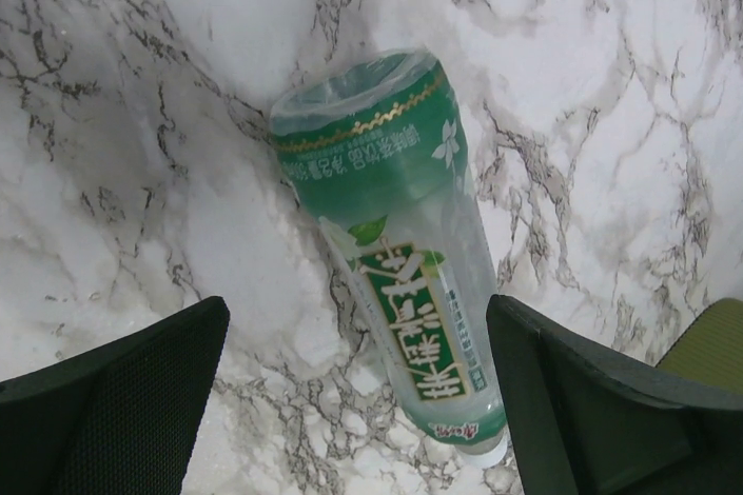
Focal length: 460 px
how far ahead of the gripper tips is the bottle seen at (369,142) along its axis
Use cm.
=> 2.8
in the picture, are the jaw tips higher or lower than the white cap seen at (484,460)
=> higher
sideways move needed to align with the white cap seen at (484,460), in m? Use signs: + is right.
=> 0.066
